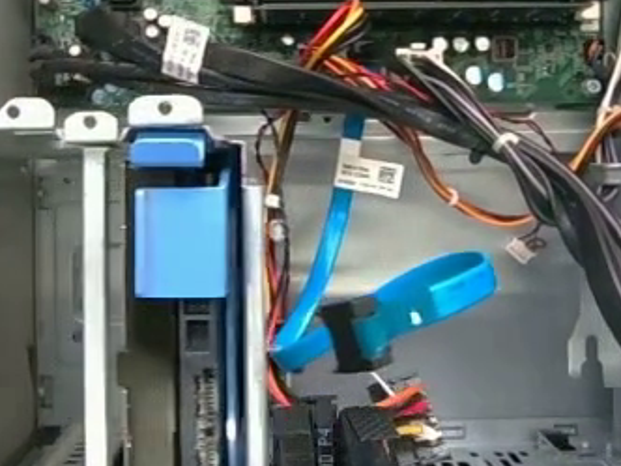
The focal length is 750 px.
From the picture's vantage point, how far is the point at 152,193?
175 mm

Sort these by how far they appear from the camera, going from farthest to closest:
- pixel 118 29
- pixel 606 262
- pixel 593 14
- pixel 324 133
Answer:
1. pixel 324 133
2. pixel 593 14
3. pixel 118 29
4. pixel 606 262

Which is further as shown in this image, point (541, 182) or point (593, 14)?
point (593, 14)

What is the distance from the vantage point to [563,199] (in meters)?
0.25

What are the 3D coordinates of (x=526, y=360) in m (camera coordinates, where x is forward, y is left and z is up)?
(0.344, -0.097, -0.056)

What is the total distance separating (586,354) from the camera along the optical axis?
0.28 m

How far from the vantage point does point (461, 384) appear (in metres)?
0.34

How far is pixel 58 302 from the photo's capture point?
329 millimetres

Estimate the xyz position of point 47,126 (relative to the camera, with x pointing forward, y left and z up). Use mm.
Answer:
(171, 62, 25)

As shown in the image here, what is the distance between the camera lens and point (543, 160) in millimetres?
256

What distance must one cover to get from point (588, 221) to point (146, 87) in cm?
15.3

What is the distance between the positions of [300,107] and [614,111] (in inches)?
5.33

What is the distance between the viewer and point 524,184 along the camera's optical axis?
254 millimetres

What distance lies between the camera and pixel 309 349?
23.7cm

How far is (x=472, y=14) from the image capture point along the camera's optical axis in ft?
0.96

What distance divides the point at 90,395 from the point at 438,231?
195 millimetres

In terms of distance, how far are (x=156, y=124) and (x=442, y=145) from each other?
185 mm

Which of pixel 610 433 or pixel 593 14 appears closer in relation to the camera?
pixel 593 14

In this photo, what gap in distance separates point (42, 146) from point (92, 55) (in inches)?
2.84

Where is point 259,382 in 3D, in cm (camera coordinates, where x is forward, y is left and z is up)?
(19.1, 1.3, -3.7)

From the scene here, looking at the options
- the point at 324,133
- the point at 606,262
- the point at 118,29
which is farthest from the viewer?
the point at 324,133

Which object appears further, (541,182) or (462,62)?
(462,62)

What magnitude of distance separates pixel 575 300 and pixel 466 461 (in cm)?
8.6
